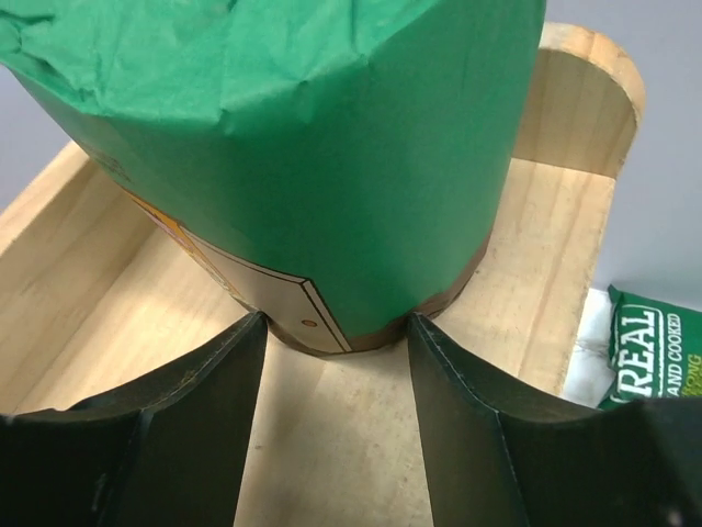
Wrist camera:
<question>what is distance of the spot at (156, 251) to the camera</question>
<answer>That's 0.199 m.</answer>
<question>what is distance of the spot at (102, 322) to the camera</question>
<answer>That's 0.185 m.</answer>
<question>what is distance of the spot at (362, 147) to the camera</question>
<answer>That's 0.071 m.</answer>
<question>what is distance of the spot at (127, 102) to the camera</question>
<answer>That's 0.066 m.</answer>
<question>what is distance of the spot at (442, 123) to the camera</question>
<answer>That's 0.080 m.</answer>
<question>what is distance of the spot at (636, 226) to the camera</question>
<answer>That's 0.465 m.</answer>
